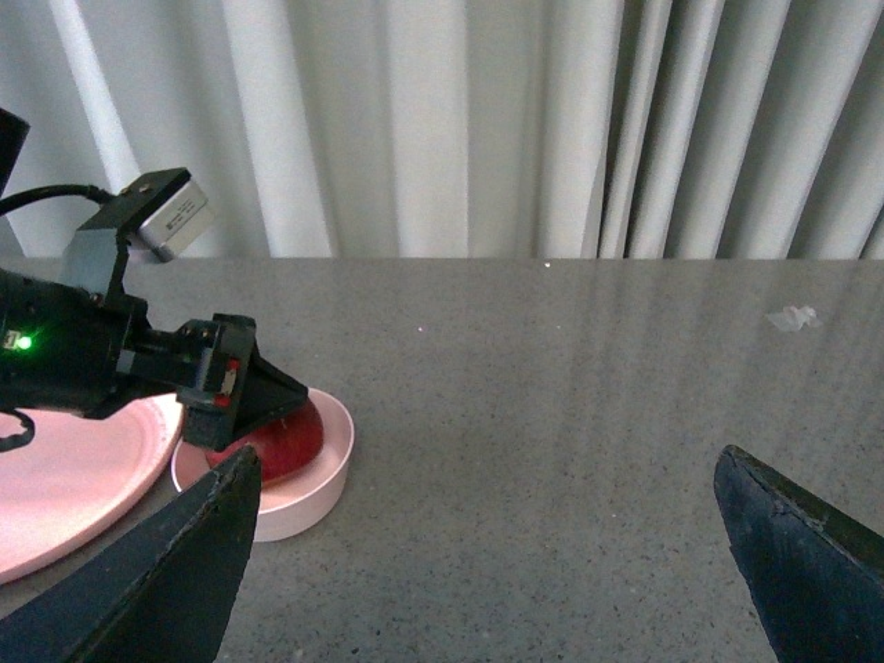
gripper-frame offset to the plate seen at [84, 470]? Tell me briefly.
Should be 276 millimetres left, 220 millimetres down and 226 millimetres forward.
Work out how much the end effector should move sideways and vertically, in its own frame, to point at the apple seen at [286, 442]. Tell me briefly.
Shift 112 millimetres left and 174 millimetres down.
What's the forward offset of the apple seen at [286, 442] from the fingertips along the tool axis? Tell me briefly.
About 205 millimetres.
